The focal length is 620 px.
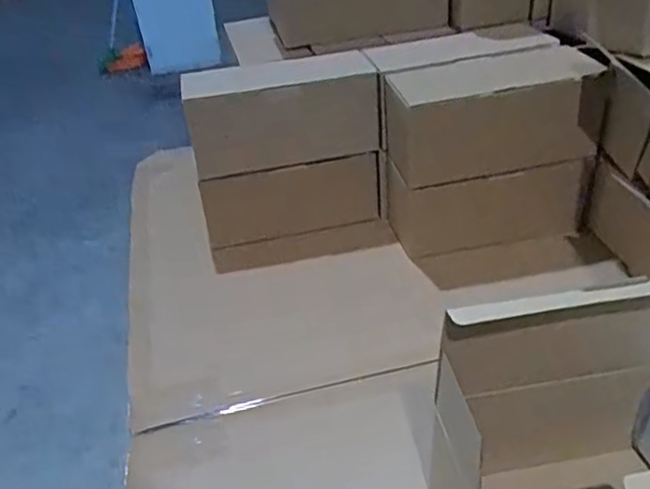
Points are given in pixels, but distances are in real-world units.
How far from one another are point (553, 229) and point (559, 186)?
52mm

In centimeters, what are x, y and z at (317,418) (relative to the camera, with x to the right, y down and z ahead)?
(-0.6, 15.5, 55.5)

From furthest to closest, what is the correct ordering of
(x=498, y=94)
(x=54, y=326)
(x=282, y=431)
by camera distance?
(x=54, y=326) → (x=498, y=94) → (x=282, y=431)

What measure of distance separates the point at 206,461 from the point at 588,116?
1.698 ft

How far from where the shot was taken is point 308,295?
2.478 ft

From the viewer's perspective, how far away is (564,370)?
0.429 meters

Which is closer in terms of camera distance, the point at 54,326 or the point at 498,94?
the point at 498,94

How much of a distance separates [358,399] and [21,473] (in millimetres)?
1225

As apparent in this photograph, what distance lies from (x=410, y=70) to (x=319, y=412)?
0.391m

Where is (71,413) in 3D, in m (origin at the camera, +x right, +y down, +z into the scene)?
(-0.657, 0.437, 1.612)

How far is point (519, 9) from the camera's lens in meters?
0.779

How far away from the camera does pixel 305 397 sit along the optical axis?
56.6cm

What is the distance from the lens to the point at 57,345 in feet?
6.348

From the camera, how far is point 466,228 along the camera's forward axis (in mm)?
714

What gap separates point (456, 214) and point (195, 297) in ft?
1.147

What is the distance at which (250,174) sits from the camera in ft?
2.377

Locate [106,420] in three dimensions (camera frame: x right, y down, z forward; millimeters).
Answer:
(-561, 452, 1596)

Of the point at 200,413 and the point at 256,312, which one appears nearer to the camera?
the point at 200,413

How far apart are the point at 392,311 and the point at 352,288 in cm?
5.8

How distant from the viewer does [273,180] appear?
0.737 m

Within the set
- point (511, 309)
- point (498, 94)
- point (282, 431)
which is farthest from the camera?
point (498, 94)

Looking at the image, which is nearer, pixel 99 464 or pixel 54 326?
pixel 99 464

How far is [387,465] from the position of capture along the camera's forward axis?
51.1 centimetres
